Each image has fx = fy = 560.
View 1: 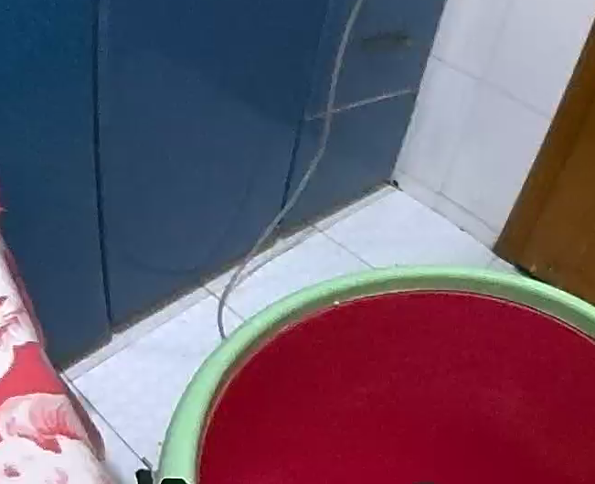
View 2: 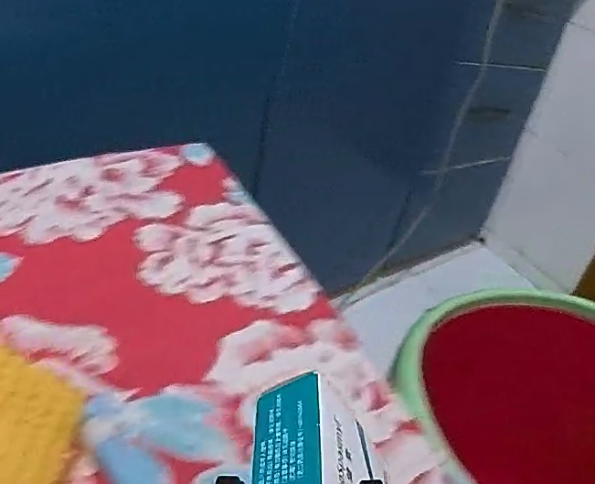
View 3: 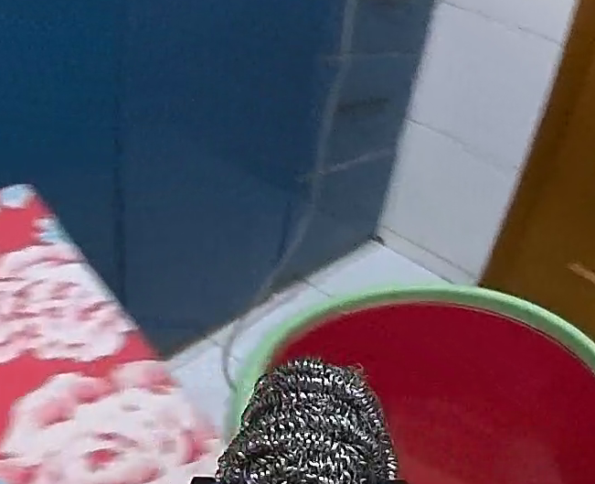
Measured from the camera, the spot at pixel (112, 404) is 23 cm away.
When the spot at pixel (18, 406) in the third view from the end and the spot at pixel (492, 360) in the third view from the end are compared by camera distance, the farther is the spot at pixel (492, 360) in the third view from the end.
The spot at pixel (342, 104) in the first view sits 100 cm from the camera.
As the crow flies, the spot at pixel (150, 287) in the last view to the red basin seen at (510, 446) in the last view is 62 cm.
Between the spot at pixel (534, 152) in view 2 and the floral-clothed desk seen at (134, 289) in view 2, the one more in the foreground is the floral-clothed desk seen at (134, 289) in view 2.
